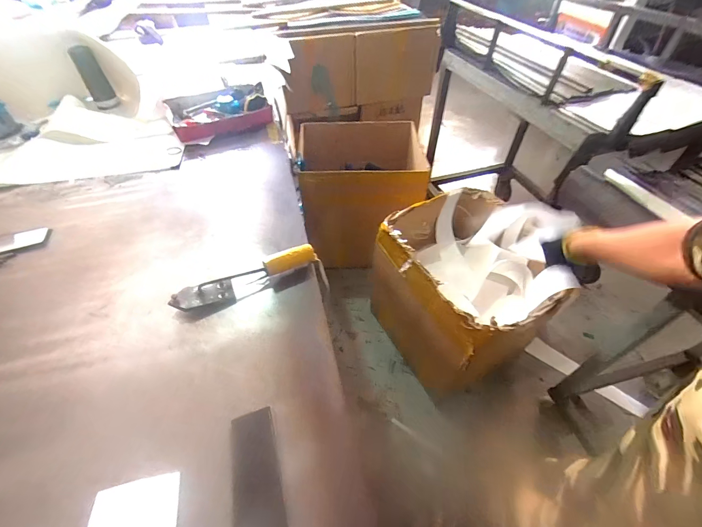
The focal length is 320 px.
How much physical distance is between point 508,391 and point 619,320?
595mm

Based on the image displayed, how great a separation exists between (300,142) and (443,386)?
137.2 centimetres

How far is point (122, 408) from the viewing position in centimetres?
47.6

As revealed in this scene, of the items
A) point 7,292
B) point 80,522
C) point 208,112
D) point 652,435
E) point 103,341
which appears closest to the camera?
point 652,435

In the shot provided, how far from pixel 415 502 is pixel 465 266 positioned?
32.38 inches

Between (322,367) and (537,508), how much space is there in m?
0.37

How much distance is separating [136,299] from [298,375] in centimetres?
35.2

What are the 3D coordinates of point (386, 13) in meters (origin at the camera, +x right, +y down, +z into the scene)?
(0.211, -1.491, 1.911)

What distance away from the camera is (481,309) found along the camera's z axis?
114.5 cm

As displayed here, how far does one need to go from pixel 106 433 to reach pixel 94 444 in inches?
0.64

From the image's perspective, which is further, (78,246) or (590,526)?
(78,246)

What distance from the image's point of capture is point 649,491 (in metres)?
0.24

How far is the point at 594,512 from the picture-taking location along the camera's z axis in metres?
0.29

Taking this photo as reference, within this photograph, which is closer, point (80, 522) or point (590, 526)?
point (590, 526)

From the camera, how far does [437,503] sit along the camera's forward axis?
3.486ft

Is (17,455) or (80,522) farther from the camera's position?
(17,455)

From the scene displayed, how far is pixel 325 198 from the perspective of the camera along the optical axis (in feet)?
4.47

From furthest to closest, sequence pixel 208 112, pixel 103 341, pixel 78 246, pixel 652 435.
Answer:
pixel 208 112 → pixel 78 246 → pixel 103 341 → pixel 652 435

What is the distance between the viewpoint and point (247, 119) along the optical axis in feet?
3.28

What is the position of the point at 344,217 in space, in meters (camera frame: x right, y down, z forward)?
(-0.030, -0.207, 1.459)

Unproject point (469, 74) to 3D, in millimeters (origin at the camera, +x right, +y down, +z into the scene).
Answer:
(449, -711, 1210)

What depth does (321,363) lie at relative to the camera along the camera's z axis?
0.55m

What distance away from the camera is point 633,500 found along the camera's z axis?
0.836 feet
